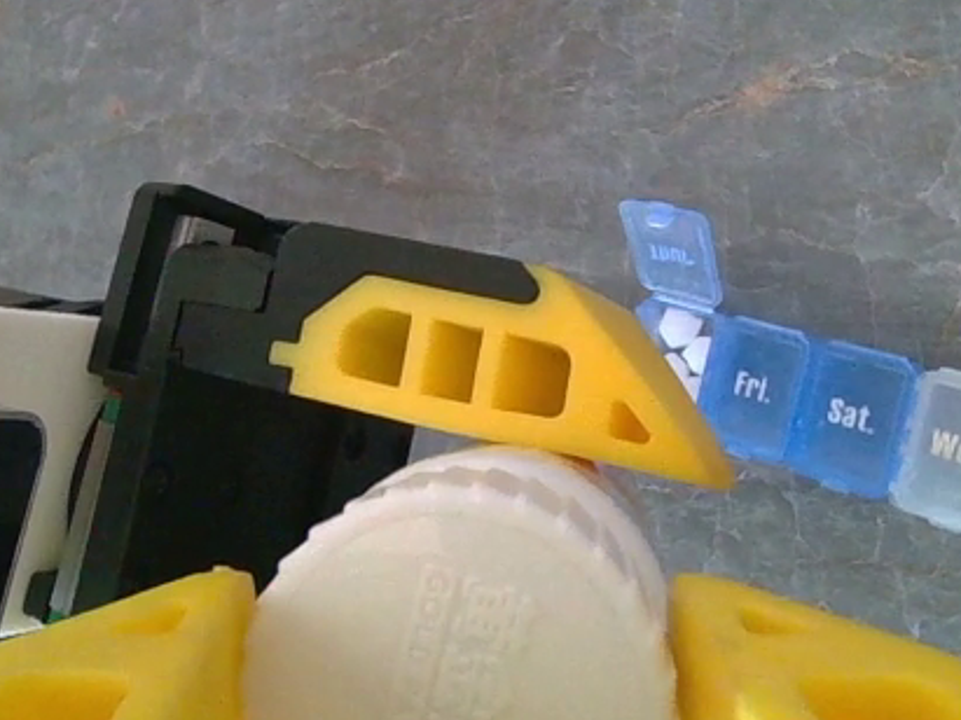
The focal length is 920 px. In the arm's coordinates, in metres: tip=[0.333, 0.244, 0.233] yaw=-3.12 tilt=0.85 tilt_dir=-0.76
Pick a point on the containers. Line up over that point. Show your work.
Containers: at (840, 405)
Spot straight below the gripper: (466, 618)
Offset right in the picture ≈ -0.019 m, after correcting for the viewing angle (in raw pixels, the point is right of the landing spot)
Offset up in the picture ≈ 0.015 m
Picture right, in the arm's axes = (cos(yaw), sin(yaw)) = (cos(-3.12), sin(-3.12)) = (-1.000, -0.022)
Picture up, in the arm's axes = (-sin(yaw), cos(yaw)) = (0.022, -1.000)
Move = offset right × picture right + offset up × picture up = -0.019 × (-1.000, -0.022) + 0.015 × (0.022, -1.000) = (0.019, -0.015) m
Target = tip + move = (0.333, 0.244) + (0.019, -0.015) = (0.352, 0.229) m
Length of the move = √(0.019² + (-0.015)²) = 0.024 m
Already lined up (within 0.02 m)? 0.024 ≥ 0.02, so no
